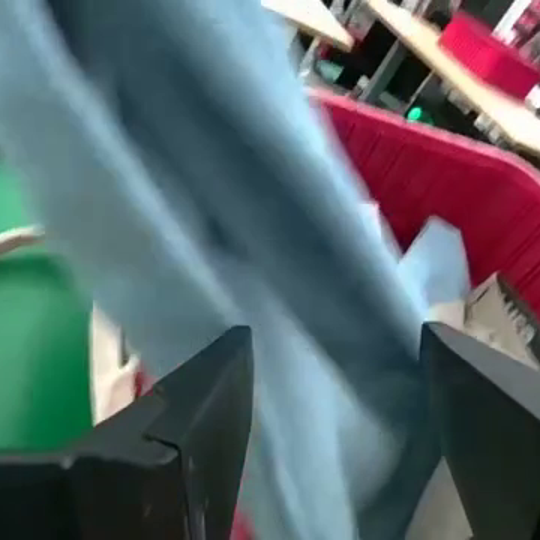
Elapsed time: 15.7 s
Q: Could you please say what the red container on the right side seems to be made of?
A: It seems to be plastic.
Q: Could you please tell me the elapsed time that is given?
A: 15.7 s
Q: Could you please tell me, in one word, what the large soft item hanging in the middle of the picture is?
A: Fabric
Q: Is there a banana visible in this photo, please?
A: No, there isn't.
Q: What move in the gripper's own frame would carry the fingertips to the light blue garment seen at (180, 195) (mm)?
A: Left by 37 mm, then up by 30 mm, then forward by 27 mm.
